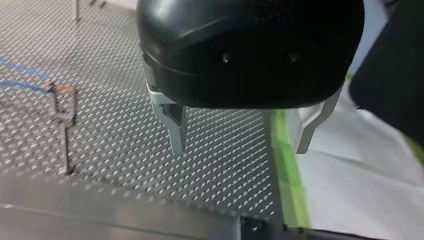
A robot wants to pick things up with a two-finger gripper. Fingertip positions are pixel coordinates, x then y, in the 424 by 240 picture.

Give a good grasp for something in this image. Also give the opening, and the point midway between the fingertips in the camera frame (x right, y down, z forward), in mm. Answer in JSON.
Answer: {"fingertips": [[47, 130], [84, 128]], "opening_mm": 49, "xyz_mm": [-219, 4, 452]}

